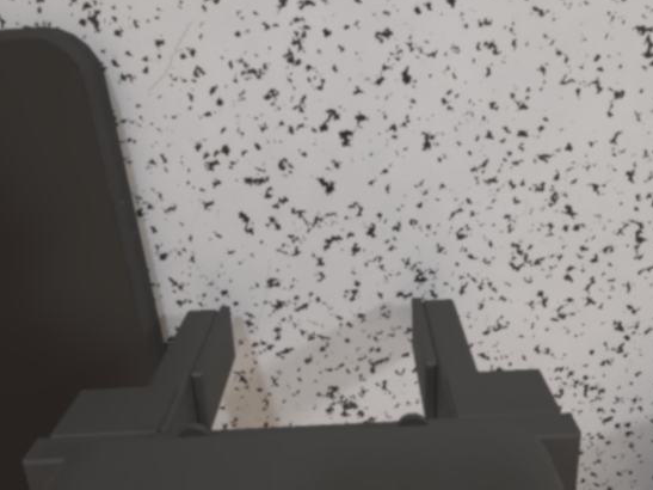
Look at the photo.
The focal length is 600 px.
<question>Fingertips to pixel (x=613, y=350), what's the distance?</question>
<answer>Something like 3.0 inches.</answer>
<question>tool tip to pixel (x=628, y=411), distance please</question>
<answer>About 3.5 inches straight-line.</answer>
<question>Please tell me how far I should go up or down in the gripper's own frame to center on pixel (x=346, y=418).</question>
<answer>Around 1.3 inches down, I think.</answer>
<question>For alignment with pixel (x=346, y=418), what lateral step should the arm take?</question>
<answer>0.2 inches to the right, roughly.</answer>
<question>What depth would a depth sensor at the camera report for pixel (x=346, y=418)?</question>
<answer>That's 6.4 inches.</answer>
